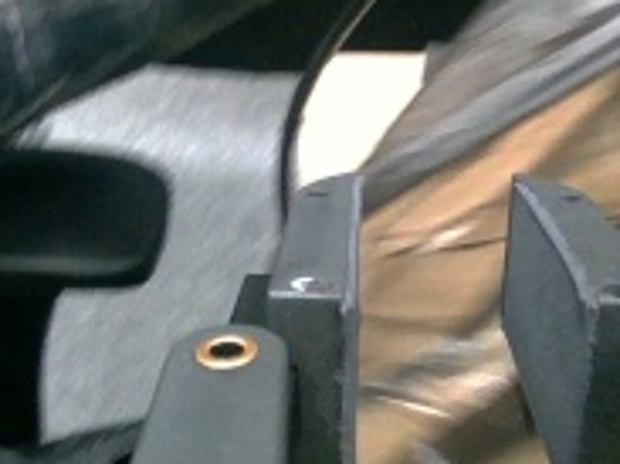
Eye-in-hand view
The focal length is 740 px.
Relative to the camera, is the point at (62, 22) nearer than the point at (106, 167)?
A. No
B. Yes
B

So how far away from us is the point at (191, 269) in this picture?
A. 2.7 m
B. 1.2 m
B

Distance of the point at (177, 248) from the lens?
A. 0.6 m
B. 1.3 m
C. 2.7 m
B

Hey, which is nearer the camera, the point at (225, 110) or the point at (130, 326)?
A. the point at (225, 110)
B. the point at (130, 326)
B

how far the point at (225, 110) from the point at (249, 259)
0.4 m

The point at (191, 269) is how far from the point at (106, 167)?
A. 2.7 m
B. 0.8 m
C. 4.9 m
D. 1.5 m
B

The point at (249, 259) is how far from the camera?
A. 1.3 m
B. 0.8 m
A

